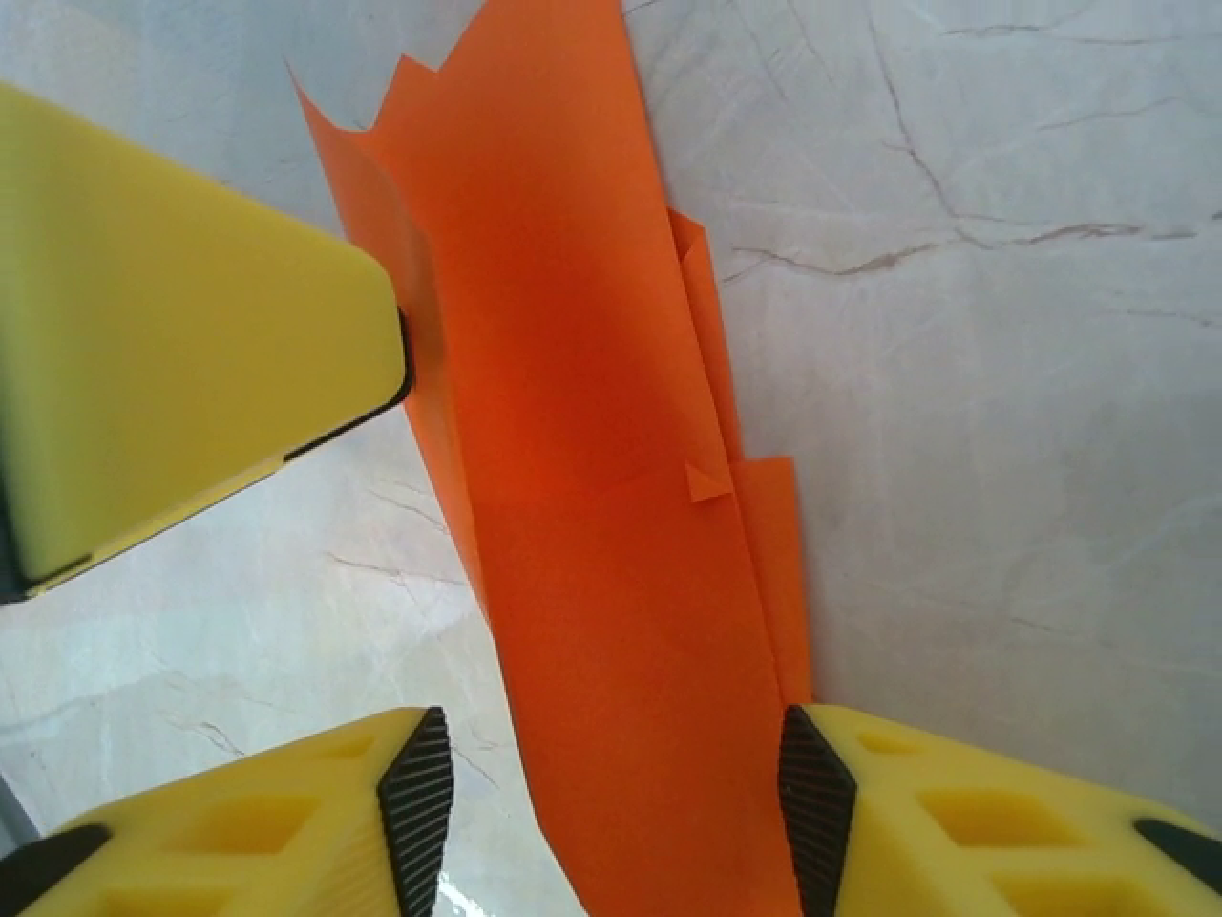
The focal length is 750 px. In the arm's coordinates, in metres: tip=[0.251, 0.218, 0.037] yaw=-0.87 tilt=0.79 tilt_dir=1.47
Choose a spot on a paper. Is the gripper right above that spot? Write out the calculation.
Paper: at (631, 549)
Going straight down, the gripper lands at: (711, 702)
Error right in the picture ≈ -0.013 m
Error up in the picture ≈ 0.023 m
Picture right, in the arm's axes = (cos(yaw), sin(yaw)) = (cos(-0.87), sin(-0.87)) = (0.645, -0.764)
Picture up, in the arm's axes = (-sin(yaw), cos(yaw)) = (0.764, 0.645)
Move = error right * picture right + error up * picture up = -0.013 * (0.645, -0.764) + 0.023 * (0.764, 0.645) = (0.009, 0.025) m
Goal = tip + move = (0.251, 0.218) + (0.009, 0.025) = (0.260, 0.243) m
Length of the move = sqrt(0.009^2 + 0.025^2) = 0.027 m
Lined up (within 0.02 m)? 0.027 >= 0.02, so no
